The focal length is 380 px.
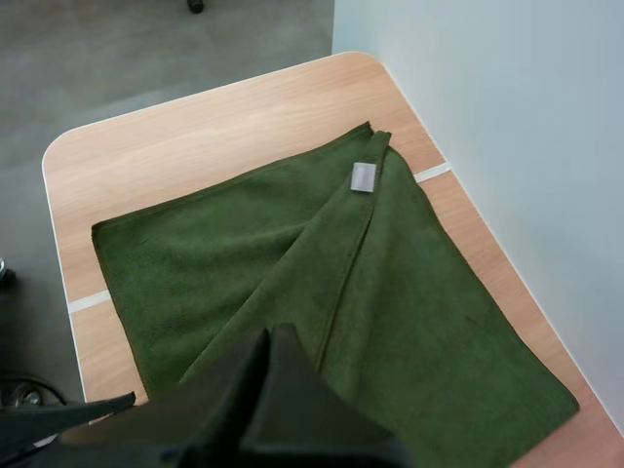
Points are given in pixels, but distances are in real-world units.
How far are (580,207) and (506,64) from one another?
137mm

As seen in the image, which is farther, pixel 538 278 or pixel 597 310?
pixel 538 278

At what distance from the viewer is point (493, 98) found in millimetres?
355

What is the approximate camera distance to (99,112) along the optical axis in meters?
1.386

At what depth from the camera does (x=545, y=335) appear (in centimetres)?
38.9

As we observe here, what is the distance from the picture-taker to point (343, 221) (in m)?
0.419

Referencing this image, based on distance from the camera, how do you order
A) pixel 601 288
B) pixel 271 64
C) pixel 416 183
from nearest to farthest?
pixel 601 288
pixel 416 183
pixel 271 64

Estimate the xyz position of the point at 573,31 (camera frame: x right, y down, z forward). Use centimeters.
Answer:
(17.8, -14.3, 25.9)

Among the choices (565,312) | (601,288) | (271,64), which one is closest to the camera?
(601,288)

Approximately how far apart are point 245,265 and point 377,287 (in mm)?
142

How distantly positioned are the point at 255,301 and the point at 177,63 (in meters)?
1.418

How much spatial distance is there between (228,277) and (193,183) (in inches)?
4.98

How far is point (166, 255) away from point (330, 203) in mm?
187

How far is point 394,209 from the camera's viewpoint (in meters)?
0.428

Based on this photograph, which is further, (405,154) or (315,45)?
(315,45)

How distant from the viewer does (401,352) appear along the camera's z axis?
372 millimetres

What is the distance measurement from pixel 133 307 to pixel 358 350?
23.2cm

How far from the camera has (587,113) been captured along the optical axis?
271 mm

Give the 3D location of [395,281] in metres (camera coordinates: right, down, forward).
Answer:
(0.084, 0.046, 0.400)

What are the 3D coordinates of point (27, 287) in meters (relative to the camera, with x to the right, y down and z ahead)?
(-0.880, 0.150, 1.140)

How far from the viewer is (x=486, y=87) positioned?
1.178 ft

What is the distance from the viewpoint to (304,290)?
394mm
